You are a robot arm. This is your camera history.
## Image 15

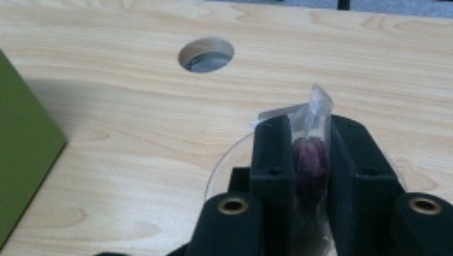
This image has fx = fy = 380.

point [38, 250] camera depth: 23.6 cm.
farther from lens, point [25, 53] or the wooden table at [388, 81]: Point [25, 53].
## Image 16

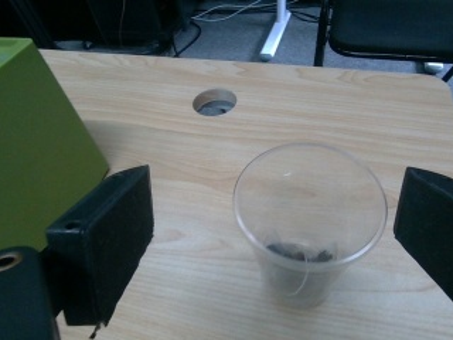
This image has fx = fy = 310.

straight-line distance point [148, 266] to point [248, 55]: 147.1 cm.
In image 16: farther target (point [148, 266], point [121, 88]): Point [121, 88].
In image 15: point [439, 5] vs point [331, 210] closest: Point [331, 210].
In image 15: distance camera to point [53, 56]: 36.8 cm.
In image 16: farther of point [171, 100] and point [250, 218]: Point [171, 100].
